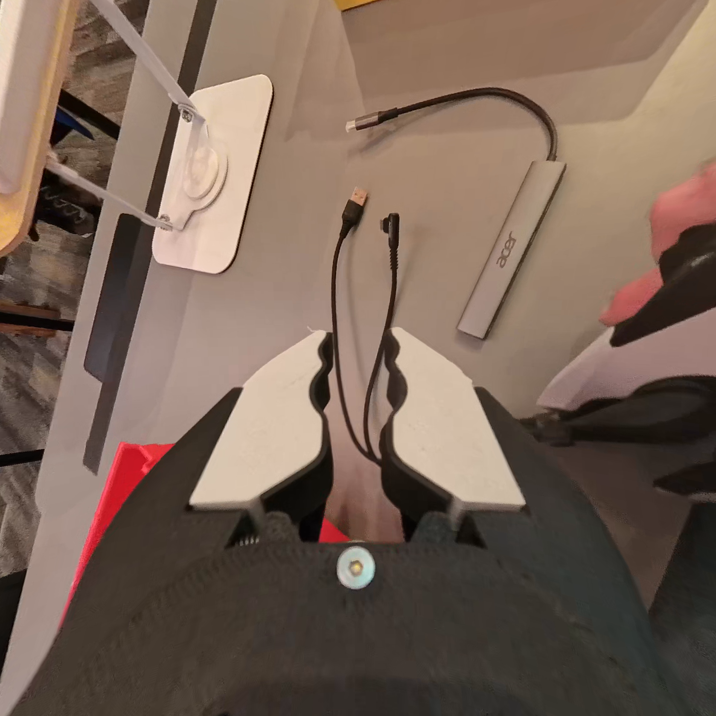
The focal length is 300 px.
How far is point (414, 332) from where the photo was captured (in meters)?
0.24

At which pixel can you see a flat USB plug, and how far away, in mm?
(357, 199), 265 mm

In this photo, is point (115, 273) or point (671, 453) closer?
point (671, 453)

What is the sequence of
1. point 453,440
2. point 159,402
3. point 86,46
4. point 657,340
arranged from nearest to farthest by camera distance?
point 453,440, point 657,340, point 159,402, point 86,46

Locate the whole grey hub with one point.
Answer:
(513, 250)

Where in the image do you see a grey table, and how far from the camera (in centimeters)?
(290, 269), 30.3 centimeters

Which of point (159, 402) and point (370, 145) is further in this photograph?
point (159, 402)

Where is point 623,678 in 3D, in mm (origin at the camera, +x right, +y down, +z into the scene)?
(34, 41, 39)

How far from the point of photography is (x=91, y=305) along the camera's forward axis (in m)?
0.49

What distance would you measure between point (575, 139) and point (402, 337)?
0.20 meters

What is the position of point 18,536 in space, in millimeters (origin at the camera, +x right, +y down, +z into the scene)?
(-2424, 1274, 2179)

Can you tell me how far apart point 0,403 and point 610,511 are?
3936 mm

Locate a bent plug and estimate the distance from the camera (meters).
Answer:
(390, 223), 0.226 meters

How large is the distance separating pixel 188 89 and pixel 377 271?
408mm

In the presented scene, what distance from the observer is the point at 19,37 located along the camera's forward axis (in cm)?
19.6

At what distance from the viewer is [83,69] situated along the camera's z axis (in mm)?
2291

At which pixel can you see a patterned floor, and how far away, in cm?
(20, 348), 242.7 cm

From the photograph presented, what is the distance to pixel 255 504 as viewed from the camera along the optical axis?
6.2 centimetres

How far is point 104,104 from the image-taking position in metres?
2.08

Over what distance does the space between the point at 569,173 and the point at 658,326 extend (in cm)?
15.0

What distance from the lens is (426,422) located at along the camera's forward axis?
0.265ft

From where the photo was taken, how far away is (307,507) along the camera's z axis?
0.07 meters
